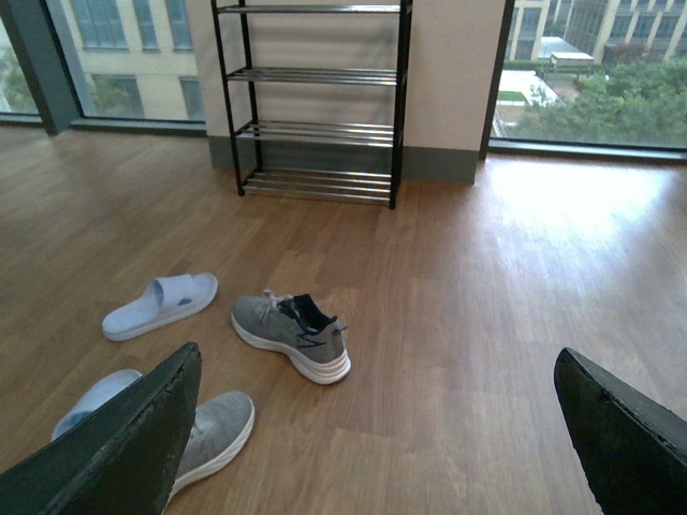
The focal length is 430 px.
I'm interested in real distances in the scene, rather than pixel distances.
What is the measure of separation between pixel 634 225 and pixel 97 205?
5.157 feet

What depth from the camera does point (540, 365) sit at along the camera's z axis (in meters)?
0.754

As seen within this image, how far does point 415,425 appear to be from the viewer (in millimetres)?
655

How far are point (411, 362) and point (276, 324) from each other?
0.249 metres

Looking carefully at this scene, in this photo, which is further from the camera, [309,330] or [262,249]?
[262,249]

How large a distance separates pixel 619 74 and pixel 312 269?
1413mm

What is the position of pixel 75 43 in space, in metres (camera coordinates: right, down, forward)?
(-1.185, -0.970, 1.871)

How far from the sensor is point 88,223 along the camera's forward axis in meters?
1.194

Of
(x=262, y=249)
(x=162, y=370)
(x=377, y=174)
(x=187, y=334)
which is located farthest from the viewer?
(x=377, y=174)

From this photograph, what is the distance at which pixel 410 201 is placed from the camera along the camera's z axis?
4.319 ft

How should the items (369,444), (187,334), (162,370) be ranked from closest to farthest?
(162,370)
(369,444)
(187,334)

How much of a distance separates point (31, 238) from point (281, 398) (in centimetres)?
88.9

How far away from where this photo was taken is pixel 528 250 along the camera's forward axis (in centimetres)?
107.3

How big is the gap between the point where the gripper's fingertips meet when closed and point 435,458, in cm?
58.6

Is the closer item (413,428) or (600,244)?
(413,428)

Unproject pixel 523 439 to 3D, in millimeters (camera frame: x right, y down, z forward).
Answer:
(270, 266, 637)

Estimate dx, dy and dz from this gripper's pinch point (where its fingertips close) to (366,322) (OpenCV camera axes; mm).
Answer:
(37, 96, 746)

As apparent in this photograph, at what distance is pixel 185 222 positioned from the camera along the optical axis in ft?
3.942

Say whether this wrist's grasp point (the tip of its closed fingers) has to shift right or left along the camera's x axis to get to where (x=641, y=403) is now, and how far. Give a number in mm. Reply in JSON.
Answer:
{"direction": "right", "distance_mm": 47}

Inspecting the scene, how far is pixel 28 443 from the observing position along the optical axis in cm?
62.5

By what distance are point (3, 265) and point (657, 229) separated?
1696 millimetres

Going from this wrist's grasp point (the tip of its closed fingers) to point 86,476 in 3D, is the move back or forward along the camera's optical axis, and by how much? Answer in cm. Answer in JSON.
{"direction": "back", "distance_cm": 3.9}

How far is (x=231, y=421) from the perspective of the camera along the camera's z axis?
594 millimetres

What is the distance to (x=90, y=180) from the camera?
1.456m

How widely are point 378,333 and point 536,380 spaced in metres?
0.287

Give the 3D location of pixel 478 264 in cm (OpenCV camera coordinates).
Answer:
(32.1, 0.4, 102.0)

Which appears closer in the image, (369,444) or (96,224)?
(369,444)
